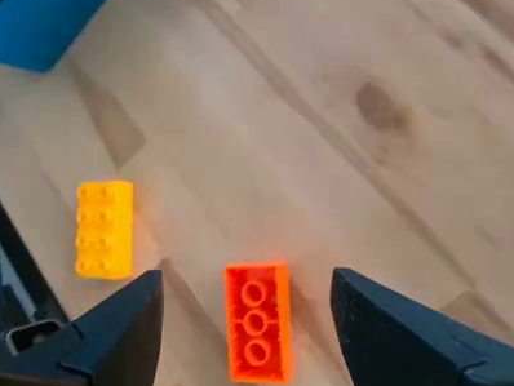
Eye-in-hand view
is it lined up with the yellow block near (105, 229) within 40 mm or not
No.
how far forward must the claw go to be level with the yellow block near (105, 229)
(Unit: millimetres)
154 mm.
What forward distance along the tool axis separates the fingertips from the orange-red block near (258, 323)? (Unit: millimetres)
101 mm.
Where is the orange-red block near (258, 323) left-right relative to the gripper fingers, and how far? (Unit: millimetres)
Right 15 mm.
Using the camera on the wrist, should the hand be nudged up or down to point right at the orange-red block near (258, 323)?
Down.
